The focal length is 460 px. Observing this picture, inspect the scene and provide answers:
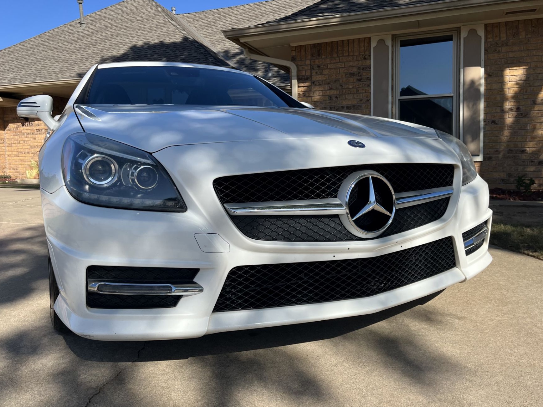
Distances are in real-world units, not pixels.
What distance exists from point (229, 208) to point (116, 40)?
46.4 feet

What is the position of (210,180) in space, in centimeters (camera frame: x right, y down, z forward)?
(-23, -9, 175)

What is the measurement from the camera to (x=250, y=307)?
183 centimetres

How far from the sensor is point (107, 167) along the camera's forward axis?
1.82m

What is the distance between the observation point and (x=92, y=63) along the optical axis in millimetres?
13188

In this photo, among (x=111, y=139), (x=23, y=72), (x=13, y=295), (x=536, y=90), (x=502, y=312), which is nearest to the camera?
(x=111, y=139)

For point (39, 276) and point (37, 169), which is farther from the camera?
point (37, 169)

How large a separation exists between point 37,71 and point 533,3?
42.3 ft

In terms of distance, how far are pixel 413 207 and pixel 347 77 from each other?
638cm

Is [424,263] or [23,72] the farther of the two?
[23,72]

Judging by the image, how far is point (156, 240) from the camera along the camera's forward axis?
5.59 feet

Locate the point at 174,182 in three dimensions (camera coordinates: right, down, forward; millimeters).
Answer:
(-368, -81, 1767)

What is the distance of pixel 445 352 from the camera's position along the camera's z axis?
6.76ft

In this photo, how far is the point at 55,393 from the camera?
1.82m

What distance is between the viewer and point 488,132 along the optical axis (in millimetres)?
7327

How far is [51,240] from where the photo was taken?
195 centimetres

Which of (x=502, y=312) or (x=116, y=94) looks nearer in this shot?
(x=502, y=312)

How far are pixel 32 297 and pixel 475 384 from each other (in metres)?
2.59

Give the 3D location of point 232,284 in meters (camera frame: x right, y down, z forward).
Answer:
(-0.15, 0.31, 1.80)

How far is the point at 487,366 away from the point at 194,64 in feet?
10.0

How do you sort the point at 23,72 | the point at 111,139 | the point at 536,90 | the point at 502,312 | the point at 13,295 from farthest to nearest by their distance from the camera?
the point at 23,72 > the point at 536,90 > the point at 13,295 > the point at 502,312 > the point at 111,139

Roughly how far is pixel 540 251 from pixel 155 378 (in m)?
3.12

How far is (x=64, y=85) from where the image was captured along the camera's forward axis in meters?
12.6
